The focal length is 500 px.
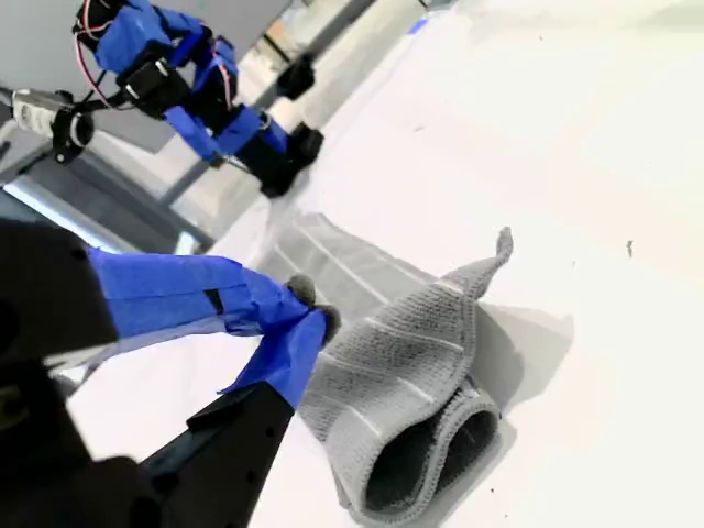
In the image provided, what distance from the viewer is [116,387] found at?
0.619 metres

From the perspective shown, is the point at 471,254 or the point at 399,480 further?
the point at 471,254

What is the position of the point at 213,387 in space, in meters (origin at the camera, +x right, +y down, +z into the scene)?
(-0.116, 0.101, 0.405)

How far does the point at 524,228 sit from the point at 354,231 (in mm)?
161

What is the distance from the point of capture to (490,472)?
182 millimetres

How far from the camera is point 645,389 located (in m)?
0.159

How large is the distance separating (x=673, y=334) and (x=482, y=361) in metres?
0.074

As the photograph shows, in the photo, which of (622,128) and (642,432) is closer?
(642,432)

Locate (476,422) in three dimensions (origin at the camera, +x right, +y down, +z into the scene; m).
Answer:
(0.047, 0.062, 0.194)

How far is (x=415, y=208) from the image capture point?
33.3cm

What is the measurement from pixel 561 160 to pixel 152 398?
0.435 m

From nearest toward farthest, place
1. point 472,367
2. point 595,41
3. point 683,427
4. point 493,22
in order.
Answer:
1. point 683,427
2. point 472,367
3. point 595,41
4. point 493,22

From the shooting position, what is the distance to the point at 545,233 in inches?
9.11

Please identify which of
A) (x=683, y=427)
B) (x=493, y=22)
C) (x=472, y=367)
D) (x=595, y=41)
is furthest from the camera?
(x=493, y=22)

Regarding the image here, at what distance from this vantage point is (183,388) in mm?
453

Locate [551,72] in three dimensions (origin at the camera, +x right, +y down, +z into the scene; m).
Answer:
(0.122, -0.120, 0.313)

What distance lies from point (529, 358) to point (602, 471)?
0.051m

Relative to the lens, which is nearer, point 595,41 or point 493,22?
point 595,41

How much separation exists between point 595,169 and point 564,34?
149 millimetres

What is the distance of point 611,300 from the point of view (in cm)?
18.6

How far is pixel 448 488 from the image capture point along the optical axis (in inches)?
7.45

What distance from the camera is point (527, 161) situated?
0.275 m

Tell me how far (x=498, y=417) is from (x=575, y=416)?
2.8 cm
